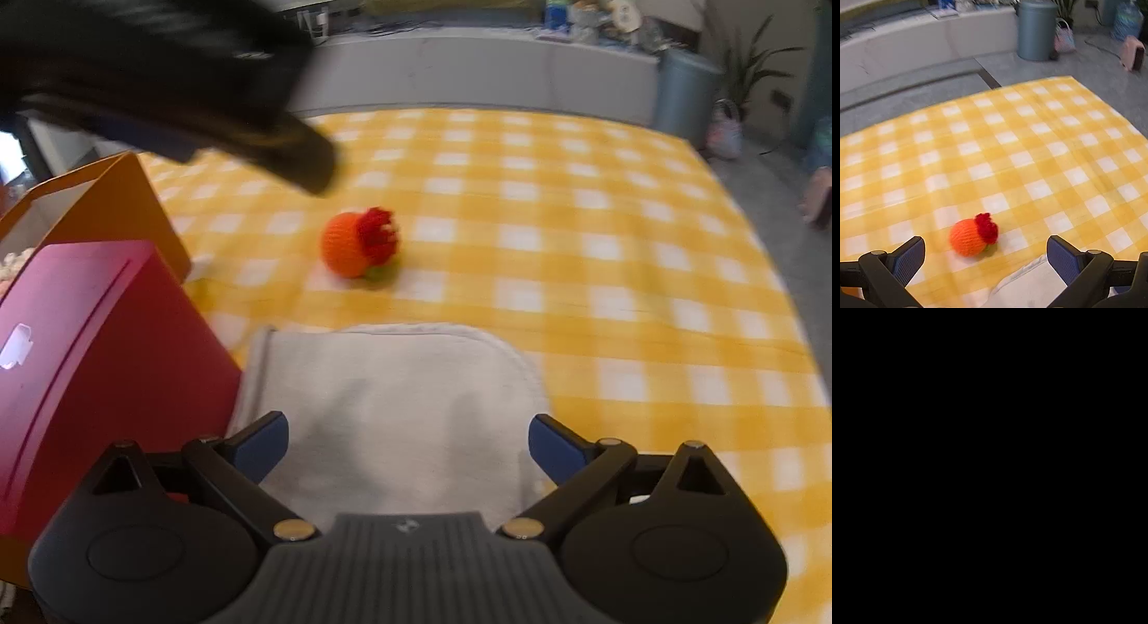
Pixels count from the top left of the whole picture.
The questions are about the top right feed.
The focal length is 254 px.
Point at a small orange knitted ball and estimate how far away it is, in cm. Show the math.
Location: (968, 236)
Endpoints: (963, 219), (983, 251)
Apparent size = √((983 − 963)² + (251 − 219)²) = 38 px
Actual size ≈ 3.9 cm
Distance = focal length × actual size ÷ apparent size = 254 × 3.9 ÷ 38 = 26.1 cm
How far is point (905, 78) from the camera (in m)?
1.397
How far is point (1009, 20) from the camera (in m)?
1.410
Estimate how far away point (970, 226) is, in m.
0.252
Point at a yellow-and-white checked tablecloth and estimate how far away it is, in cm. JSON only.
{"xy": [1018, 144], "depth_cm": 36.6}
